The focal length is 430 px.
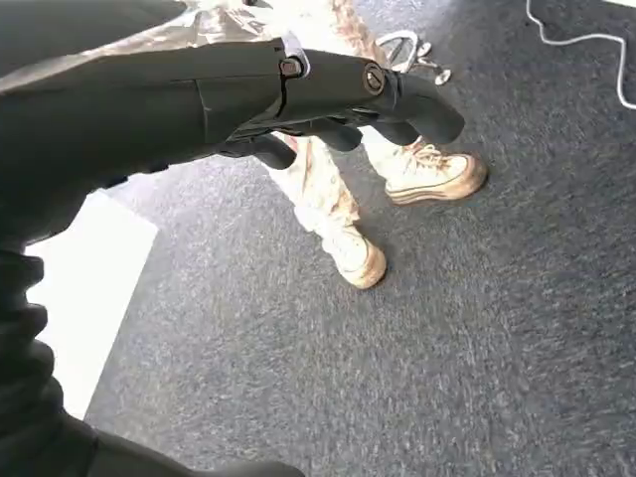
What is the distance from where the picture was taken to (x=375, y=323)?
0.825 m

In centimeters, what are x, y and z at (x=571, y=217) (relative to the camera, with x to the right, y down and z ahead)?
(40.9, -3.4, 66.6)

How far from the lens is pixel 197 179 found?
6.576 ft

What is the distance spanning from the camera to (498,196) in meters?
0.791

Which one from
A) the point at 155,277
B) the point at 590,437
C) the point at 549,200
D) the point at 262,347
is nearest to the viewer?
the point at 590,437

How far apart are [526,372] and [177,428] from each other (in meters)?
0.842

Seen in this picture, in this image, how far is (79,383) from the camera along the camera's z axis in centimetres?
156.2

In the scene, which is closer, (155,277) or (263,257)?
(263,257)

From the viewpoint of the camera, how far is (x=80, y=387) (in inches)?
61.47

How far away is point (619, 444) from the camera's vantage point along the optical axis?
47.5cm

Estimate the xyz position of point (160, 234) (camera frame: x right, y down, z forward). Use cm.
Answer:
(-69.8, -1.9, 192.0)

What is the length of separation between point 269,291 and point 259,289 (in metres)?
0.048

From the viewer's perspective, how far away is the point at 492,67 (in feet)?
3.319

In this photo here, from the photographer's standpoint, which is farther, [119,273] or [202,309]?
[119,273]

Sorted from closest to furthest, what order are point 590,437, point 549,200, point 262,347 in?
point 590,437, point 549,200, point 262,347

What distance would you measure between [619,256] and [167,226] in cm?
172.1

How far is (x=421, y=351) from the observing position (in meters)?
0.720

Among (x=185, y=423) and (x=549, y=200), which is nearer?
(x=549, y=200)

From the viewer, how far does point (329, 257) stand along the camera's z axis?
3.393ft

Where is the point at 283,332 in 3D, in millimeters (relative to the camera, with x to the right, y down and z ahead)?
(-79, 218, 992)

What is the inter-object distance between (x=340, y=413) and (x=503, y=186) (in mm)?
520

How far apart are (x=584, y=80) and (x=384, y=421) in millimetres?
740

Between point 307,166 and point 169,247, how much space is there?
3.478 ft
